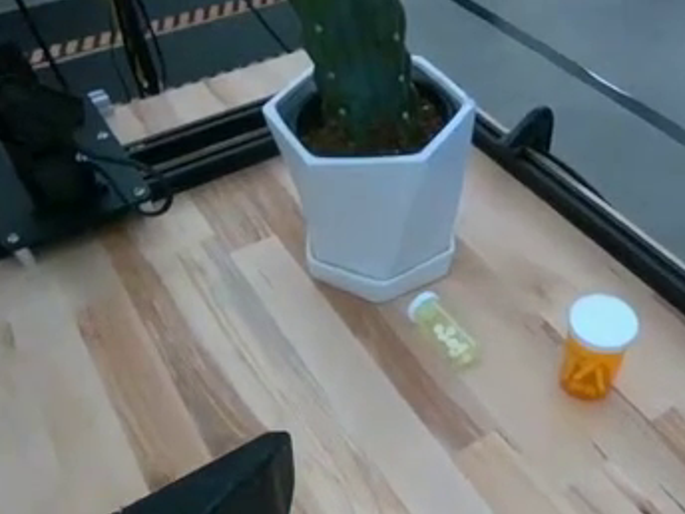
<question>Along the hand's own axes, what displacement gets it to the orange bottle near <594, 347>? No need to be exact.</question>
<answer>Move the gripper 9 centimetres right, 9 centimetres down and 29 centimetres forward.</answer>
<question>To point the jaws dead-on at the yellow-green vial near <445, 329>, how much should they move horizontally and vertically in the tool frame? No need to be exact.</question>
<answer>1 centimetre left and 11 centimetres down.</answer>
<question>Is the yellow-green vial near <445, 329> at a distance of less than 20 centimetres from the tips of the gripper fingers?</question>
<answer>No.</answer>
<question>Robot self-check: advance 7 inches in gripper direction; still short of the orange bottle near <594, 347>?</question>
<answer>Yes.</answer>
